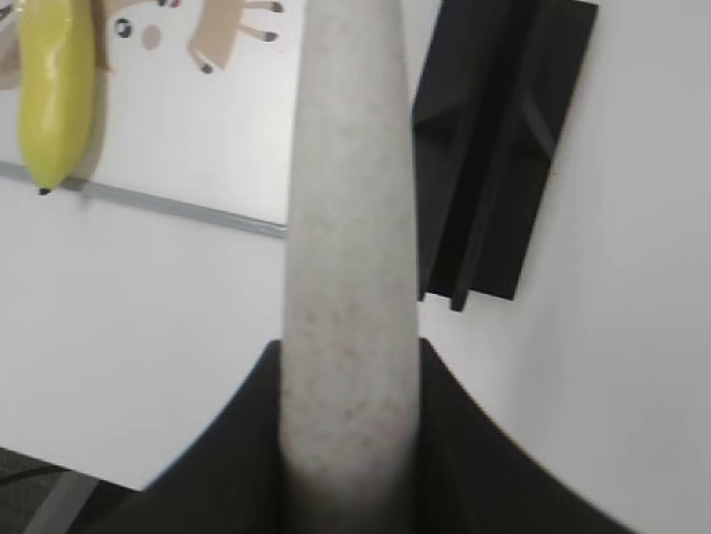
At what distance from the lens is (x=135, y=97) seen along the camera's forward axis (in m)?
0.362

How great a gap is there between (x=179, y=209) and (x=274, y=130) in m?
0.068

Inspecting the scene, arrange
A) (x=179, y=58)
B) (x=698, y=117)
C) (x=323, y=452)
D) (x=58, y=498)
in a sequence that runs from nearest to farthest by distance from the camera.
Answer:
(x=323, y=452), (x=698, y=117), (x=179, y=58), (x=58, y=498)

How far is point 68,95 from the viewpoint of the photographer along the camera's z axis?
0.339m

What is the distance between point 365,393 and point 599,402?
0.295 metres

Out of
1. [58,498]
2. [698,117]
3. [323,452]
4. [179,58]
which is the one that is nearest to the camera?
[323,452]

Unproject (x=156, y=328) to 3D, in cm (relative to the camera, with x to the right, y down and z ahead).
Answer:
(-11.2, 3.4, 37.4)

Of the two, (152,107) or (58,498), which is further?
(58,498)

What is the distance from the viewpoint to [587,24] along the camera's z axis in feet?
1.072

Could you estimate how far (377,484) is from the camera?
0.265 ft

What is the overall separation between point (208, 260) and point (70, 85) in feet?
0.372

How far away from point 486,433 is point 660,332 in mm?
284

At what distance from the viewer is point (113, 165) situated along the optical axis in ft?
1.204

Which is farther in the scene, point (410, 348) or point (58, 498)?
point (58, 498)

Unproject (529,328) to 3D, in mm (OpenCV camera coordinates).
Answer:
(91, 32, 344)

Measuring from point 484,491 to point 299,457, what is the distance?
0.076 ft

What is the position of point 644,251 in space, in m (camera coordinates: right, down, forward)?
(0.145, -0.008, 0.333)

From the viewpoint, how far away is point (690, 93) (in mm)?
325

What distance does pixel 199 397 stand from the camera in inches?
14.69

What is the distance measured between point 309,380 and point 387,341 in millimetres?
11

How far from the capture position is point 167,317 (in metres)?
0.373

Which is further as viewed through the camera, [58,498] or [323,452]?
[58,498]

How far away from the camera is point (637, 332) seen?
336mm
